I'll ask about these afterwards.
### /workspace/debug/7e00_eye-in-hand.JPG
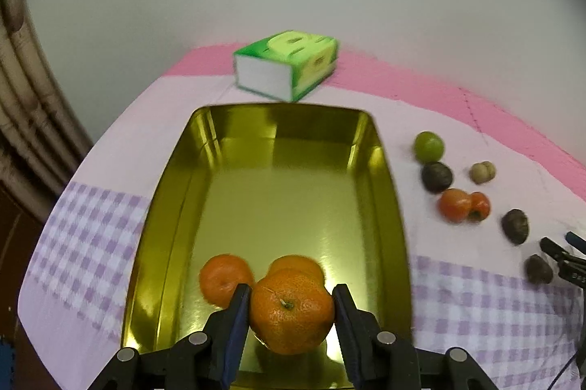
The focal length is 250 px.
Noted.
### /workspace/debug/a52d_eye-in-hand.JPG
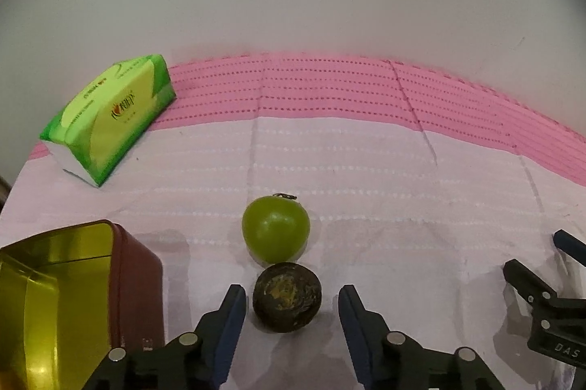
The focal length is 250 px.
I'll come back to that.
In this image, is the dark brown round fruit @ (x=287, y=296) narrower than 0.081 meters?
yes

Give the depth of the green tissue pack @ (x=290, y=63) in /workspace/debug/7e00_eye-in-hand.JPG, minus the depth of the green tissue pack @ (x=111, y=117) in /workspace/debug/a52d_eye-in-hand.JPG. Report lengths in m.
0.083

